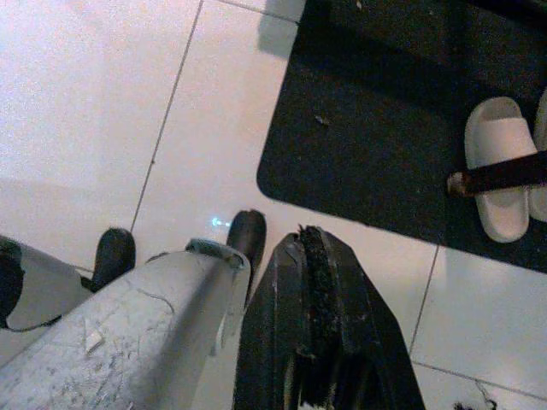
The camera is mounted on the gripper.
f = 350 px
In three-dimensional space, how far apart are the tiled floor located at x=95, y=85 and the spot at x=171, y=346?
About 25.3 inches.

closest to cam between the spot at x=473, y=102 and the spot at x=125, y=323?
The spot at x=125, y=323.

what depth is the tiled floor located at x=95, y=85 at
About 25.6 inches.

